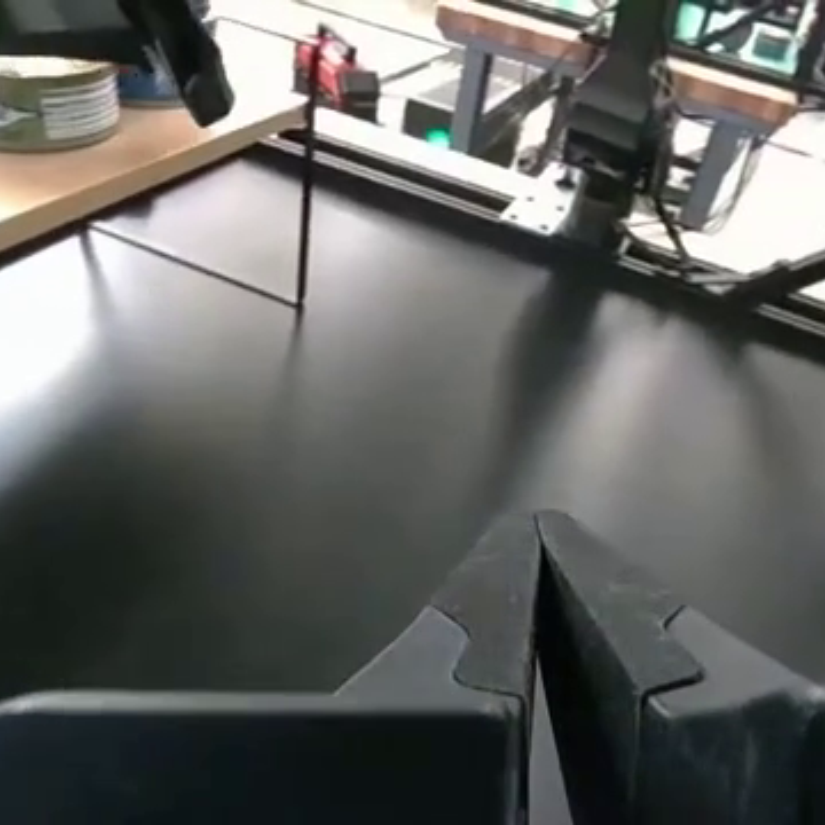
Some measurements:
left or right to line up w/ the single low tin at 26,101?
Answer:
left
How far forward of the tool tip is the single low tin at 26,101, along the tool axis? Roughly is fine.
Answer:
The single low tin at 26,101 is 0.25m ahead.
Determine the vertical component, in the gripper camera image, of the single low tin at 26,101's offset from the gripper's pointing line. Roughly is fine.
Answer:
Offset is 0.08m up.
